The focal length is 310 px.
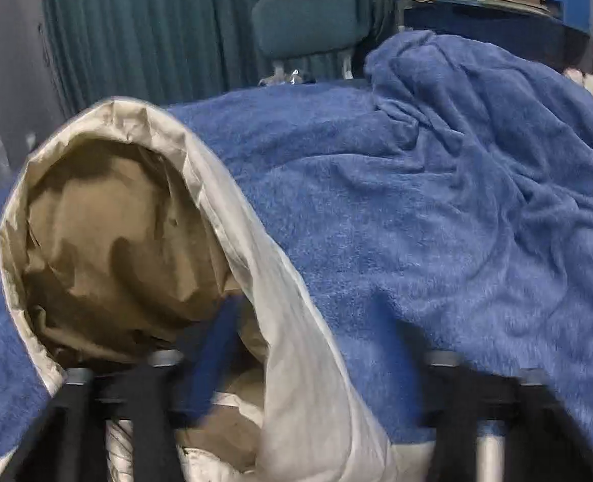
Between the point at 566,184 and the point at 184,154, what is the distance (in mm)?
493

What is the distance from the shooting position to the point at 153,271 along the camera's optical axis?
0.528ft

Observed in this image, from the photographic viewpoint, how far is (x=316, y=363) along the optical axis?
0.361 ft

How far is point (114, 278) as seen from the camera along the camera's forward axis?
15.9 cm

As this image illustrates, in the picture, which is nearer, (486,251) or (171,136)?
(171,136)

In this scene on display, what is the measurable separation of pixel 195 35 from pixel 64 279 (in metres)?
1.882

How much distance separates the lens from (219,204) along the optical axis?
114mm

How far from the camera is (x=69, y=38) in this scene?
4.237 ft

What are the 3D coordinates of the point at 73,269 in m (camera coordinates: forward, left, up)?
(0.156, 0.137, -0.019)

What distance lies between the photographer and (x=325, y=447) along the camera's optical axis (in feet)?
0.373

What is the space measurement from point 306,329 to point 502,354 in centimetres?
22.9

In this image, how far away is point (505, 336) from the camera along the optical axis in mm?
240

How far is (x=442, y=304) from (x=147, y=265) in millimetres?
261

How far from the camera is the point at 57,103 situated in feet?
5.071

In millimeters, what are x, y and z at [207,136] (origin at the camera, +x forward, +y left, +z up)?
(482, 148, 171)

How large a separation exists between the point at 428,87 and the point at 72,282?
0.548m

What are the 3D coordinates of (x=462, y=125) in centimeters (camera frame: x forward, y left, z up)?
(42.7, -26.5, 18.1)

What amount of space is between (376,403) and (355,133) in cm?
38.7

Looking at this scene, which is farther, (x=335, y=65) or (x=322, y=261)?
(x=335, y=65)

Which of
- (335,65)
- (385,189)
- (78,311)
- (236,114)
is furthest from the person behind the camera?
(335,65)

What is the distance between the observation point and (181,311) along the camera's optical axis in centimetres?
17.8

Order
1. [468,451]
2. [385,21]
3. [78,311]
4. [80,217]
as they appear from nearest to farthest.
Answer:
[468,451] < [80,217] < [78,311] < [385,21]

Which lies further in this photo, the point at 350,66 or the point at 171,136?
the point at 350,66
